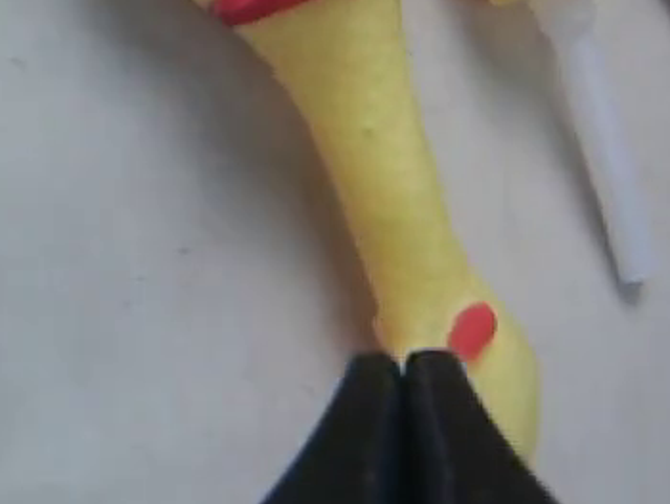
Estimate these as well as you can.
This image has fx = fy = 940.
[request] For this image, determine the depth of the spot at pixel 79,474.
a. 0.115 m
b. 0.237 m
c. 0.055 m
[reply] b. 0.237 m
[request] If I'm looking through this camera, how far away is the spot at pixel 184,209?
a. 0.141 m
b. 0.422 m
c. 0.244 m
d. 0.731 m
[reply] c. 0.244 m
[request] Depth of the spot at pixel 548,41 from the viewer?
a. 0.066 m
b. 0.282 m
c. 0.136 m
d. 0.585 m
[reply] b. 0.282 m
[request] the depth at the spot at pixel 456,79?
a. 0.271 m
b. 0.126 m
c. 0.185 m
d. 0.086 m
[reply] a. 0.271 m
